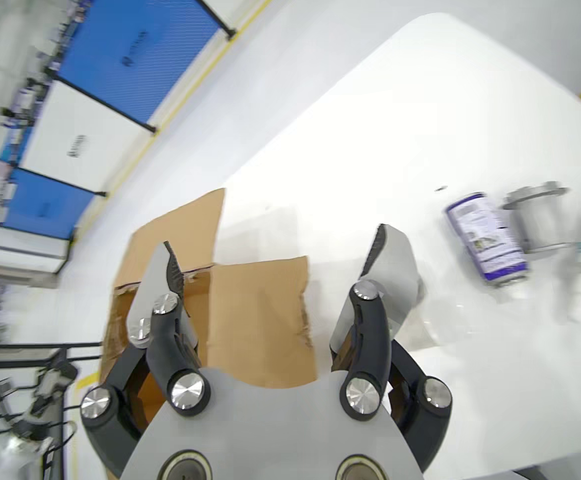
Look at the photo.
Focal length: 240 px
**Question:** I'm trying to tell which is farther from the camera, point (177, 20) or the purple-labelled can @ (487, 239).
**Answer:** point (177, 20)

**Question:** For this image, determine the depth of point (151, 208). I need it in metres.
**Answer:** 2.42 metres

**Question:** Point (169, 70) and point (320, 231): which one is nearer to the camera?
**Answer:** point (320, 231)

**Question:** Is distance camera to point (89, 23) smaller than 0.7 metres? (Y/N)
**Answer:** N

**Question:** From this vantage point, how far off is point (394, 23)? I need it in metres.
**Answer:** 1.22 metres

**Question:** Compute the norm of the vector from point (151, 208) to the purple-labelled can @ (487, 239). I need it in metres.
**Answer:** 2.75 metres

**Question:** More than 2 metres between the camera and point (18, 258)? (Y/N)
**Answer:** Y

